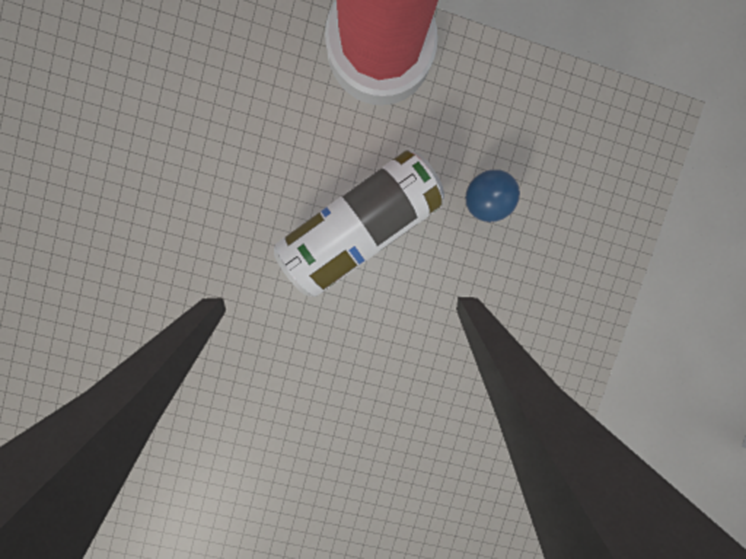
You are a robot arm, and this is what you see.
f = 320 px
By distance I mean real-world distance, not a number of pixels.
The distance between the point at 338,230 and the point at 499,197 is 12.6 cm.
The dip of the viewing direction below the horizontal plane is 84°.
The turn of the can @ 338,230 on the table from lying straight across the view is 35°.
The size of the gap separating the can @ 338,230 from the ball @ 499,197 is 2.2 cm.
